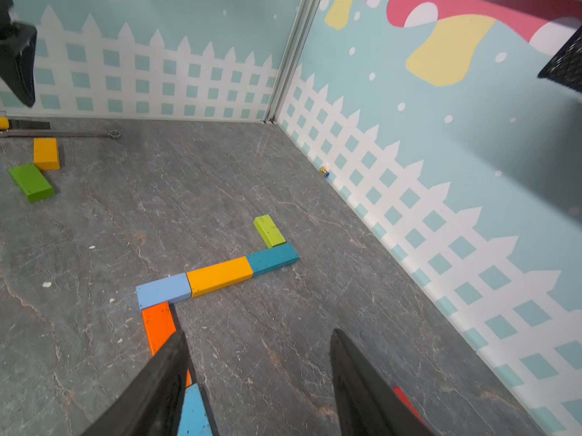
(1) fingertips—the yellow-orange block at pixel (208,279) distance in centimetres? Roughly is fine. Number only.
Solution: 25
(2) how far do the fingers have to go forward to get to the orange bar at pixel (160,326)
Report lengths in centimetres. Roughly is fine. Number only.
Solution: 13
(3) fingertips—the green block at pixel (26,174) distance in centimetres? Roughly is fine. Number only.
Solution: 43
(4) In which lateral direction, left or right, does the orange bar at pixel (160,326) sit relative to the gripper?
Solution: left
